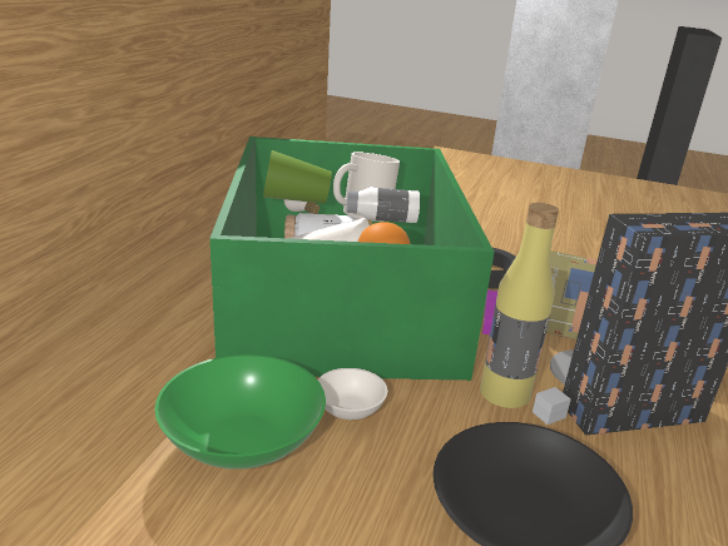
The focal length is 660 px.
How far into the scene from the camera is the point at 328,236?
913 mm

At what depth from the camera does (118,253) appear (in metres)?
1.048

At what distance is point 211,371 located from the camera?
0.701 metres

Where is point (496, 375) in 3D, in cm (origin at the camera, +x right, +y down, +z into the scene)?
(14.9, 11.5, 73.0)

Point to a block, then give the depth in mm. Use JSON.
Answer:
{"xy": [551, 406], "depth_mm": 705}

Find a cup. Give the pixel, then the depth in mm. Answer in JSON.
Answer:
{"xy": [296, 179], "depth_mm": 954}

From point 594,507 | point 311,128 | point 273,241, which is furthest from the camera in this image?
point 311,128

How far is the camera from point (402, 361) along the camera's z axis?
0.768 m

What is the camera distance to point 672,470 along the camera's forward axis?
2.169ft

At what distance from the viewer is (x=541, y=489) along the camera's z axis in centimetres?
62.0

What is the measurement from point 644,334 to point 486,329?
0.840ft

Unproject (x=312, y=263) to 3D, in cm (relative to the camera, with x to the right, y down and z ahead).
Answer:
(-5.4, -1.0, 70.7)

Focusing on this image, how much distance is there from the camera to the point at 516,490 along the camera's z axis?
0.617 metres

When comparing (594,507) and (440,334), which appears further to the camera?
(440,334)

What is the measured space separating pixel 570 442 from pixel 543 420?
0.263ft

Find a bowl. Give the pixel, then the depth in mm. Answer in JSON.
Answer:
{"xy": [239, 410], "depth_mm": 700}

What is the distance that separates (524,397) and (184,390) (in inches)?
14.61

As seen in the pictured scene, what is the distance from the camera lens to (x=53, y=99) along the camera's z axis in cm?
86.4

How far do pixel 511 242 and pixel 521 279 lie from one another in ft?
1.698

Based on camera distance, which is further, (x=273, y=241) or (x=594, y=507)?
(x=273, y=241)
